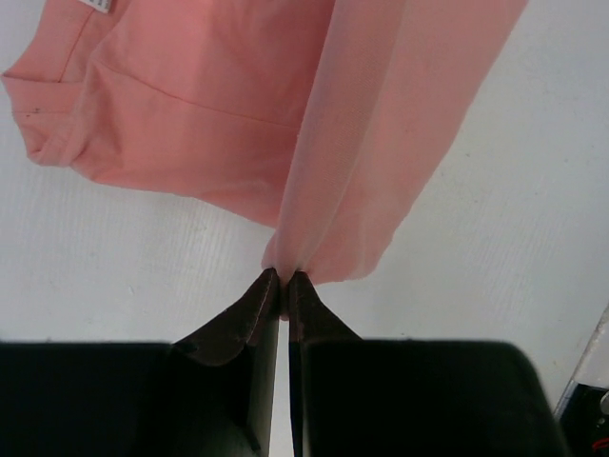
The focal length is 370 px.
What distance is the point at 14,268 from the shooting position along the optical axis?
0.273m

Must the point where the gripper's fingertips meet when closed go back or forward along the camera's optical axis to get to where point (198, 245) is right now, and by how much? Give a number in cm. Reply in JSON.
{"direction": "forward", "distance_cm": 13.8}

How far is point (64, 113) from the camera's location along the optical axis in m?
0.237

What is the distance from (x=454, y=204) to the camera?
0.305 metres

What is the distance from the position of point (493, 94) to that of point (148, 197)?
27.2 centimetres

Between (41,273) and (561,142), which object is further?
(561,142)

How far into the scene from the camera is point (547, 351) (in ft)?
1.178

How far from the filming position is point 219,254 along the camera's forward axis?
29.2 cm

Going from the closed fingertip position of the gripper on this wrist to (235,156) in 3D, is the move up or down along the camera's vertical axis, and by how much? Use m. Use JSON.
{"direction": "up", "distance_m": 0.072}

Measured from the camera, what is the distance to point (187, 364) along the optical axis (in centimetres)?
3.5

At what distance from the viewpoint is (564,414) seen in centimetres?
39.4

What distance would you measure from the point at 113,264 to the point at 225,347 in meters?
0.246

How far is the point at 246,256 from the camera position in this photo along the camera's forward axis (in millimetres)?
295

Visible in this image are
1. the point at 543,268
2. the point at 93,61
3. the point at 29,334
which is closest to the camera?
the point at 93,61

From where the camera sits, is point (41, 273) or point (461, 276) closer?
point (41, 273)

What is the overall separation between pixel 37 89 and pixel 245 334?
0.244 metres

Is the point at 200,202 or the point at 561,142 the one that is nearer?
the point at 200,202

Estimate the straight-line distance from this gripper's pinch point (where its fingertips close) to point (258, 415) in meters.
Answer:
0.091

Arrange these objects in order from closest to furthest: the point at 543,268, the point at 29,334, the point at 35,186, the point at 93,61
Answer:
the point at 93,61 < the point at 35,186 < the point at 29,334 < the point at 543,268

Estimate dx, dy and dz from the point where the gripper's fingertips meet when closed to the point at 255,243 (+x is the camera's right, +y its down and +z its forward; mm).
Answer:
(-30, -10, 143)

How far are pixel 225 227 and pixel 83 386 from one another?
0.848 ft

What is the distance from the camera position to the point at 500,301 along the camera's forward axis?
0.336 m

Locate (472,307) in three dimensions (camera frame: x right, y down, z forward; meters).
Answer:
(0.156, 0.066, 0.334)

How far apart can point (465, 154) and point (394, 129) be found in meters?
0.070

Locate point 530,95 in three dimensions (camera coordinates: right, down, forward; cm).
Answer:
(18.0, -10.8, 28.7)

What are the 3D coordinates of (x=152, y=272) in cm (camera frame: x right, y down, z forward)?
(-11.5, 3.0, 28.9)

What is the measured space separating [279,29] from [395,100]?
0.092 meters
